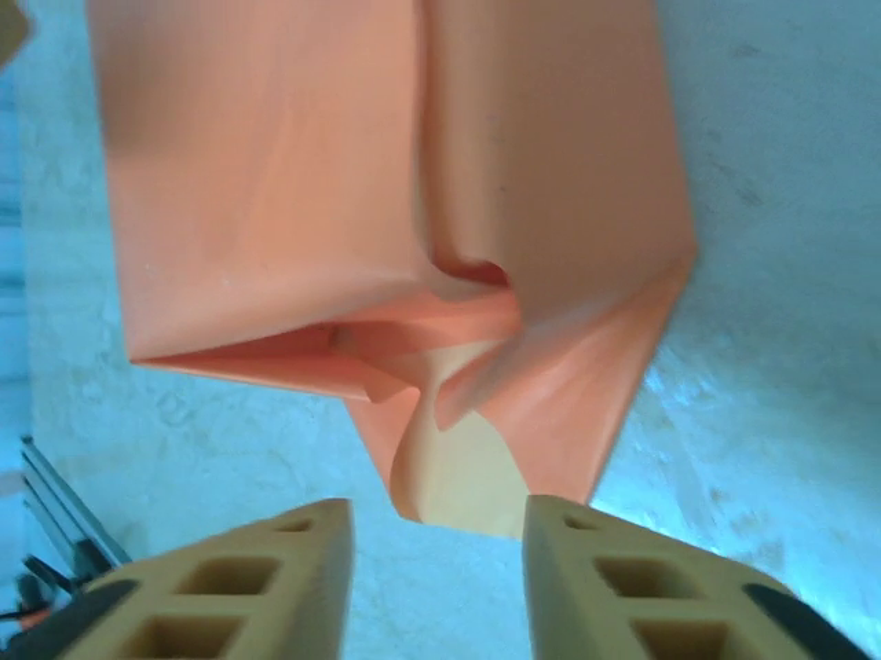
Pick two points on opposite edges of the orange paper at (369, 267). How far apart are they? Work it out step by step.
Real span ~ 15.0 cm
Endpoints: (119, 267), (688, 267)
Span in pixels = 688 - 119 = 569 px
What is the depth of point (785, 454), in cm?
11.4
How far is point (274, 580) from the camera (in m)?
0.07
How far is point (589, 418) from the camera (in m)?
0.14
